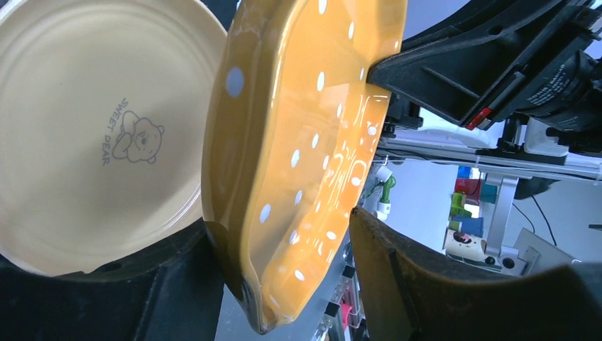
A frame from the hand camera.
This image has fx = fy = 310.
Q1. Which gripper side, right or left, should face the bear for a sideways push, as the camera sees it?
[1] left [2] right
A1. 1

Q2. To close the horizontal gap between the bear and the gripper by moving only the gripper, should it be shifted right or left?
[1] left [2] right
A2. 1

